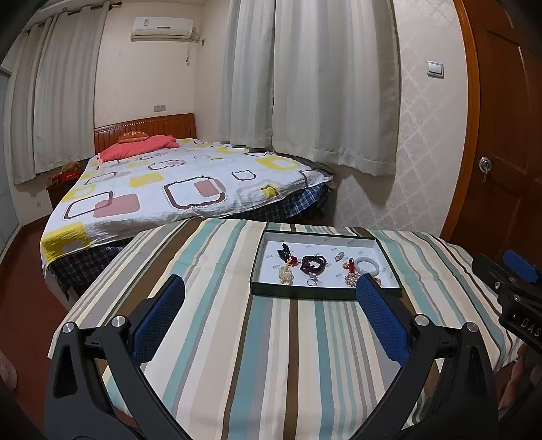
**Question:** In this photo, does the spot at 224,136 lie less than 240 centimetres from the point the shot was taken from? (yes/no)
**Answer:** Yes.

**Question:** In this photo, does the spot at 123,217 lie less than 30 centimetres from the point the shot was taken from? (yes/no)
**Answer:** No.

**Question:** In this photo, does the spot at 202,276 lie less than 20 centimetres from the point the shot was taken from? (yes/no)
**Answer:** No.

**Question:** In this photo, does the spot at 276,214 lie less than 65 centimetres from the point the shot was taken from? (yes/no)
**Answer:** No.

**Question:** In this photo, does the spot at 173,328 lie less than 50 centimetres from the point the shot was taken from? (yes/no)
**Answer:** Yes.

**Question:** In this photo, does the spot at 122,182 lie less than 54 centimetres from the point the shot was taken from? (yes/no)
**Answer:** No.

